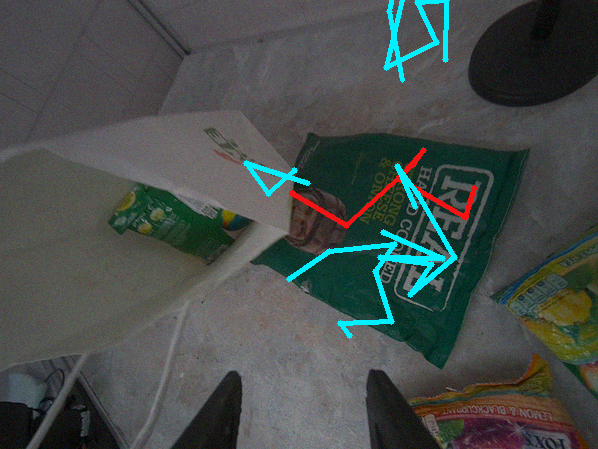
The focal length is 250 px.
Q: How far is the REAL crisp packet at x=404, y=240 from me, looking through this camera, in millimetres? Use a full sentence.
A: From the look of it, the REAL crisp packet at x=404, y=240 is 267 millimeters from the camera.
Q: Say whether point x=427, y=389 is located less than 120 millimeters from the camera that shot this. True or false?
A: False
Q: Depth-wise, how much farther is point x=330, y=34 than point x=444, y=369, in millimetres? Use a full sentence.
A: Behind point x=444, y=369, at a greater camera distance, sits point x=330, y=34, by 218 millimeters.
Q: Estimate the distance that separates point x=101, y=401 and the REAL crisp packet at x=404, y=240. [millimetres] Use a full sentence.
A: The vector from point x=101, y=401 to the REAL crisp packet at x=404, y=240 has a length of 569 millimeters.
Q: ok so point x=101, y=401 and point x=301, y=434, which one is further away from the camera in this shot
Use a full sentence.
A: From the camera's viewpoint, the farther of point x=101, y=401 and point x=301, y=434 is point x=101, y=401.
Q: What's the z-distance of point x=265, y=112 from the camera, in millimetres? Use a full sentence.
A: Relative to the camera, point x=265, y=112 sits at a depth of 461 millimeters.
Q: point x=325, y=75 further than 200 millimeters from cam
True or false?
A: True
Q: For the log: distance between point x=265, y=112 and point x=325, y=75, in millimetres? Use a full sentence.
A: Taking depth into account, point x=265, y=112 and point x=325, y=75 are 117 millimeters apart.
